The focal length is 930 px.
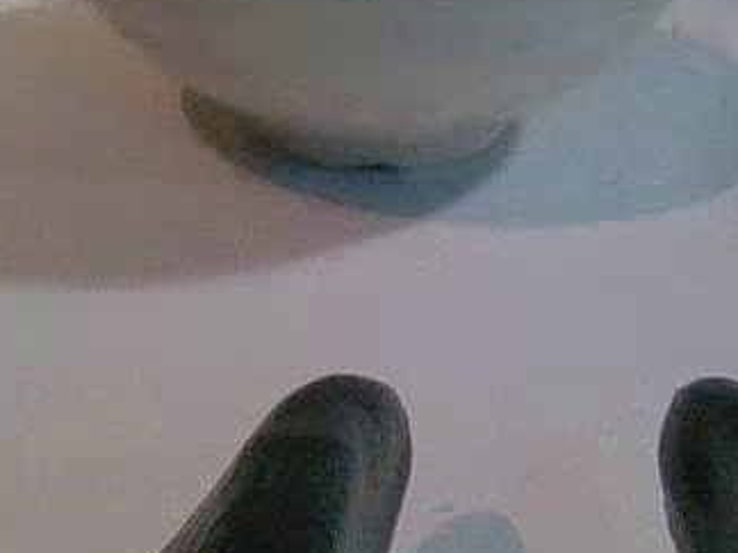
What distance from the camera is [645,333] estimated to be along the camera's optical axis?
0.611 feet

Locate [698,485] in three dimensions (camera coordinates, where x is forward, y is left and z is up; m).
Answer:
(0.088, -0.033, -0.021)

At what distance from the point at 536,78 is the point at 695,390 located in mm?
105

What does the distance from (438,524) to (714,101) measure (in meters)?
0.182

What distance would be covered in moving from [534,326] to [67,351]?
0.092 metres

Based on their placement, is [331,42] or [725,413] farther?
[331,42]

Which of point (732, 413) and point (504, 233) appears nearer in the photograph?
point (732, 413)

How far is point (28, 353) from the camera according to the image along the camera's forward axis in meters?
0.182

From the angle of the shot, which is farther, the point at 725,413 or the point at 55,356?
the point at 55,356

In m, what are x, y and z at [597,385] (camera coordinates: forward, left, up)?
(0.173, -0.044, -0.021)

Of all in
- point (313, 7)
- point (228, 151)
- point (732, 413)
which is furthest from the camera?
point (228, 151)

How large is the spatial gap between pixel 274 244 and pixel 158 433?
0.204ft

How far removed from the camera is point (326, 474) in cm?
7.4

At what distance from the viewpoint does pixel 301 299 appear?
197 mm

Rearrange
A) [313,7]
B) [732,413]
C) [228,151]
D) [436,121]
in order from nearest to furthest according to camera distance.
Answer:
[732,413]
[313,7]
[436,121]
[228,151]

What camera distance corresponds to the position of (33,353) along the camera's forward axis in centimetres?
18.2

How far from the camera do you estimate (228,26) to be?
17.0cm

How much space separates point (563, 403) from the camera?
16.9 cm

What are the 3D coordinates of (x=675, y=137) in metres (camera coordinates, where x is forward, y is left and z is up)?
(0.254, -0.086, 0.039)

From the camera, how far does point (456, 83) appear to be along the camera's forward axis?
0.599ft

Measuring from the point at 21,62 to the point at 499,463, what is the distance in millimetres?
207

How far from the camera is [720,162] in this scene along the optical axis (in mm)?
242

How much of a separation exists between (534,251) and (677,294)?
0.034 meters
